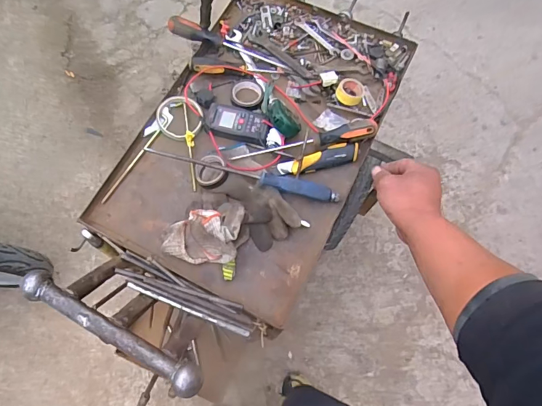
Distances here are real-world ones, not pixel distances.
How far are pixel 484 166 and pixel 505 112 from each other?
0.312 meters

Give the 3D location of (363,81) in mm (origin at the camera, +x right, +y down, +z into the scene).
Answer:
(178, -236, 780)

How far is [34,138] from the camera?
1.502 m

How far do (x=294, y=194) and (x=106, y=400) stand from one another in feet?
3.167

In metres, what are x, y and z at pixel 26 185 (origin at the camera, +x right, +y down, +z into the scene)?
(-0.907, -0.065, 1.404)

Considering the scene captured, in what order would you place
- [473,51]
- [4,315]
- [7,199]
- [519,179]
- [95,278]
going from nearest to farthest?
1. [95,278]
2. [4,315]
3. [7,199]
4. [519,179]
5. [473,51]

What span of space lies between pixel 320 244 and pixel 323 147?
17.2 cm

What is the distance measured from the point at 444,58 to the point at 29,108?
1795 millimetres

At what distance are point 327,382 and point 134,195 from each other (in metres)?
0.932

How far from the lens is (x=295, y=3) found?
2.783 feet

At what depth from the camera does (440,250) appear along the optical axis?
1.411 feet

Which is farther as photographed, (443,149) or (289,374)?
(443,149)

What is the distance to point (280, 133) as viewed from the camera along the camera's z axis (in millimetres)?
693

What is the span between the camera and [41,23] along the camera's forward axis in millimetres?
1735

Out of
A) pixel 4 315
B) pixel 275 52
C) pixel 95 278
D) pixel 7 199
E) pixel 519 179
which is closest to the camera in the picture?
pixel 95 278

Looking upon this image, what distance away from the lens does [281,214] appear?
0.640 m

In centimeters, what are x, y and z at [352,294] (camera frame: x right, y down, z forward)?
(27.4, 30.9, 135.6)

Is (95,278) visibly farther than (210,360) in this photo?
No

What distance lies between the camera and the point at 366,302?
1.349 meters

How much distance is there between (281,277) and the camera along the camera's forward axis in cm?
62.5

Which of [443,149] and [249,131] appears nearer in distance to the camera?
[249,131]

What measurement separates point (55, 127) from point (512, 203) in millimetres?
1787

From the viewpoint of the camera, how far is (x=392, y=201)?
0.504m
